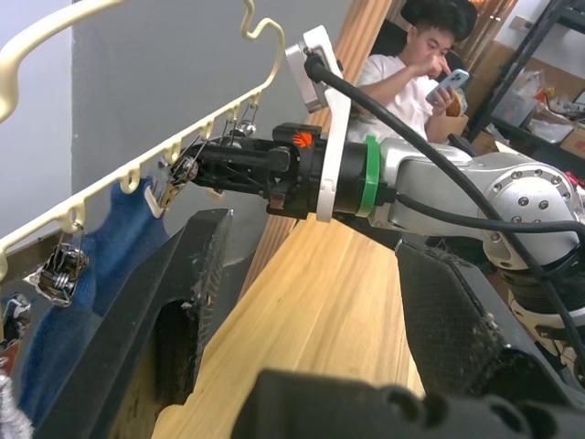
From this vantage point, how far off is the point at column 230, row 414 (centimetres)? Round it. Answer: About 33 cm
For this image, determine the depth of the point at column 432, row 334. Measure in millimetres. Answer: About 78 mm
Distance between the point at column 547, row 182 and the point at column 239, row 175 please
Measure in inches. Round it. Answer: About 7 in
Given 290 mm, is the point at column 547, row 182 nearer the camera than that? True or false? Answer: True
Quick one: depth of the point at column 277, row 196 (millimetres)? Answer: About 221 mm
